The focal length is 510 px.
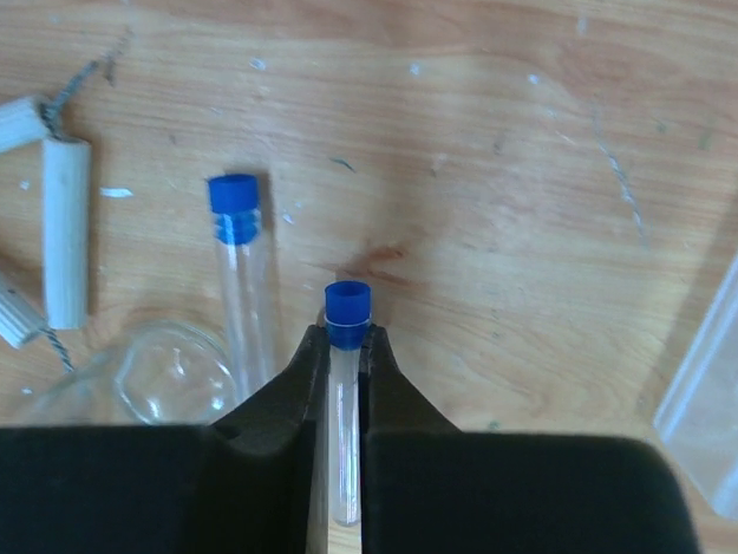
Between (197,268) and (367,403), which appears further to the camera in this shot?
(197,268)

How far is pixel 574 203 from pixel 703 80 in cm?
4.1

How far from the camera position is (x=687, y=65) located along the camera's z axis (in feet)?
0.398

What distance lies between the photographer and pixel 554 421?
158 millimetres

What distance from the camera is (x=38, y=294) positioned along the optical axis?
0.153m

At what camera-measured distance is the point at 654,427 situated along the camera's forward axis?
0.157 meters

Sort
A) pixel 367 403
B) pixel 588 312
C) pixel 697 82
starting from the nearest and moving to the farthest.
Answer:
pixel 367 403 → pixel 697 82 → pixel 588 312

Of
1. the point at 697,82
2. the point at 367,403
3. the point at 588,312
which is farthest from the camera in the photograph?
the point at 588,312

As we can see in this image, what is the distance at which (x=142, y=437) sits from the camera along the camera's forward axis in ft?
0.112

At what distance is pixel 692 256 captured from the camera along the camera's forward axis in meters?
0.138

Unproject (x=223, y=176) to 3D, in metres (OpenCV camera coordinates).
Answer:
(-0.038, -0.026, 0.133)

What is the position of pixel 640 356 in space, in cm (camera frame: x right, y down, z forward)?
(8.0, 2.3, 14.9)

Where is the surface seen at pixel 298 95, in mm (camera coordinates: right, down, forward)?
(-18, -47, 130)

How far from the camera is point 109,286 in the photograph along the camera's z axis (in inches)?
5.97

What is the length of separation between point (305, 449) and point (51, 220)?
0.362 feet

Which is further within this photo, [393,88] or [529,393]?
[529,393]

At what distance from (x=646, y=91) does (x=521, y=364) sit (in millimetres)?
81

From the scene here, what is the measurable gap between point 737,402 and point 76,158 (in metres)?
0.199

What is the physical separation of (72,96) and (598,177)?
5.51 inches

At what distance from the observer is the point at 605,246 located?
138 mm

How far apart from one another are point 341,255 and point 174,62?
6.6 centimetres

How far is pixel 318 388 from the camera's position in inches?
3.85

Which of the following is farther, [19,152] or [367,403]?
[19,152]
